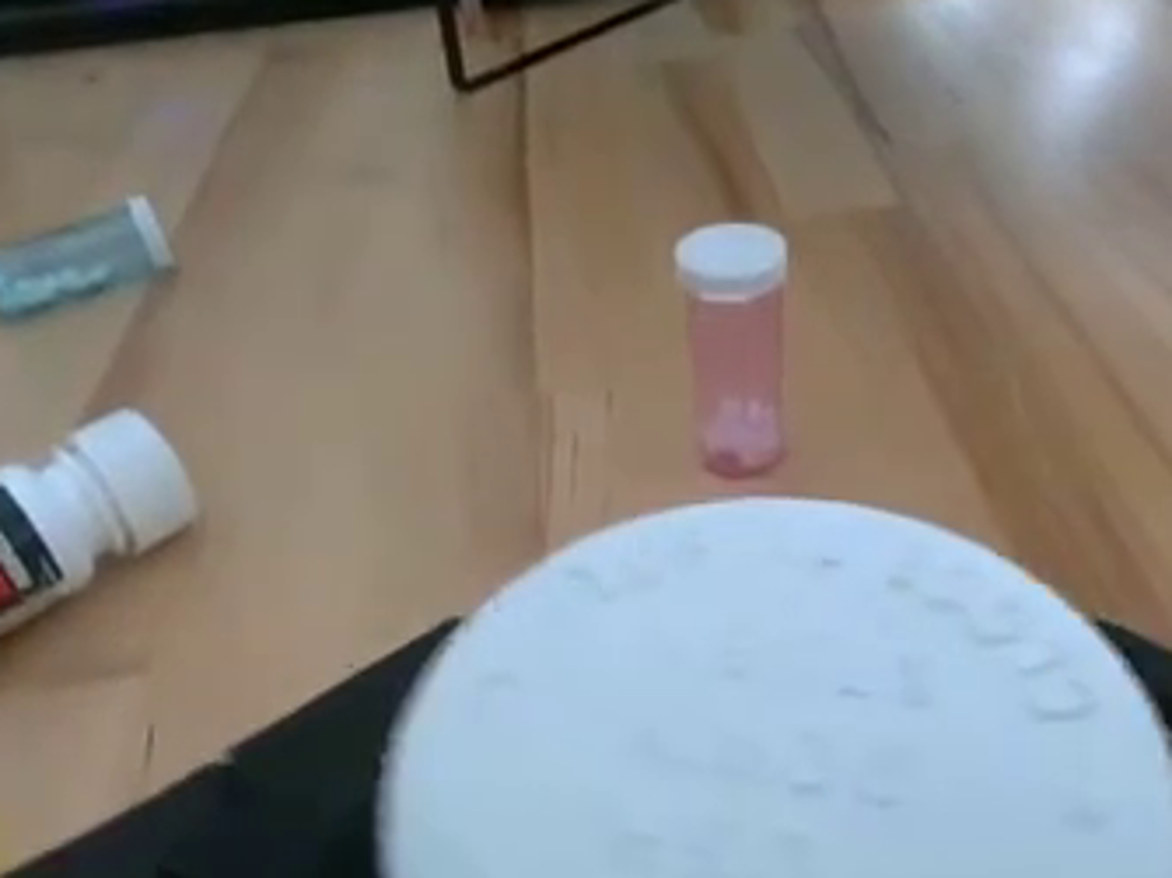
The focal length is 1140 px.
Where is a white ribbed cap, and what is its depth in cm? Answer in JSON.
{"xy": [117, 442], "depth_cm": 27.5}
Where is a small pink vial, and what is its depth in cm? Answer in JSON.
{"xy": [732, 260], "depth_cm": 26.3}
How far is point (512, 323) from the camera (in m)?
0.368
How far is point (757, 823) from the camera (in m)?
0.067
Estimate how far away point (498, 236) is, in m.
0.415
